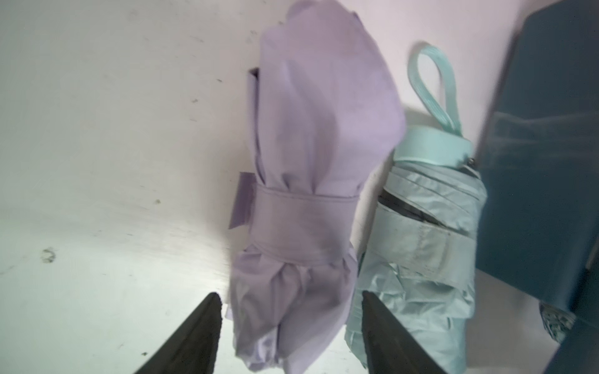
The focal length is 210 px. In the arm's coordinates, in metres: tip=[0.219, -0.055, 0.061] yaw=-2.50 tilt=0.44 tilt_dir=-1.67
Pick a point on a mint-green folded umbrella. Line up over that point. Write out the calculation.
Mint-green folded umbrella: pixel (421, 246)
Spot straight below the gripper: (271, 248)
Offset right in the image ≈ 0.090 m
Offset up in the image ≈ 0.007 m
Image right, in the arm's axes = (cos(yaw), sin(yaw)) = (cos(-2.50), sin(-2.50)) = (-0.801, -0.598)
Image up, in the arm's axes = (-sin(yaw), cos(yaw)) = (0.598, -0.801)
Move = offset right × image right + offset up × image up = 0.090 × (-0.801, -0.598) + 0.007 × (0.598, -0.801) = (-0.068, -0.059) m
Goal = tip + move = (0.219, -0.055) + (-0.068, -0.059) = (0.151, -0.114) m
Distance to move = √((-0.068)² + (-0.059)²) = 0.090 m
Lined up already (within 0.02 m)? 0.090 ≥ 0.02, so no
